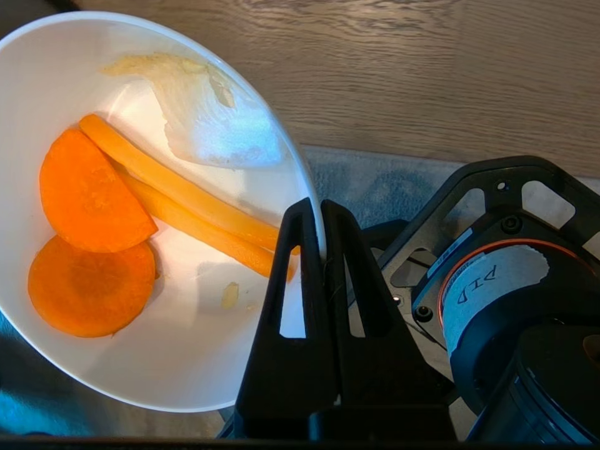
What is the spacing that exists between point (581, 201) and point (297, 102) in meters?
0.57

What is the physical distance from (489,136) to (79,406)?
1229mm

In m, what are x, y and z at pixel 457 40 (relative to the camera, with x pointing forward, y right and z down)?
(0.675, 0.262, -0.307)

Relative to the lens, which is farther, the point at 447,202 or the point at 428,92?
the point at 428,92

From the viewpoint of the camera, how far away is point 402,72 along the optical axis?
27.97 inches

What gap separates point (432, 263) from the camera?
0.28 metres

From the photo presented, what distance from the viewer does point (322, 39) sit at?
69.8cm

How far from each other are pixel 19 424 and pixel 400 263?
4.523 feet

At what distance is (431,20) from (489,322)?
0.62 m

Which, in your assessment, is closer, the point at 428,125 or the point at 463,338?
the point at 463,338

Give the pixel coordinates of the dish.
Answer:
[9,112]

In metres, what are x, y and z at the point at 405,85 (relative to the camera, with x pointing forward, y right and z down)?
(0.718, 0.187, -0.246)

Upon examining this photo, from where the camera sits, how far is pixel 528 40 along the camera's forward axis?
659mm

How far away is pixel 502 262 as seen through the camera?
0.22 meters

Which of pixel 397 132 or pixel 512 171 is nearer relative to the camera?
pixel 512 171

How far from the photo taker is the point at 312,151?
0.77 m

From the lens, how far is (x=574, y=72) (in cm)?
66.8

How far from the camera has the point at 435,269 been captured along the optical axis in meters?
0.26
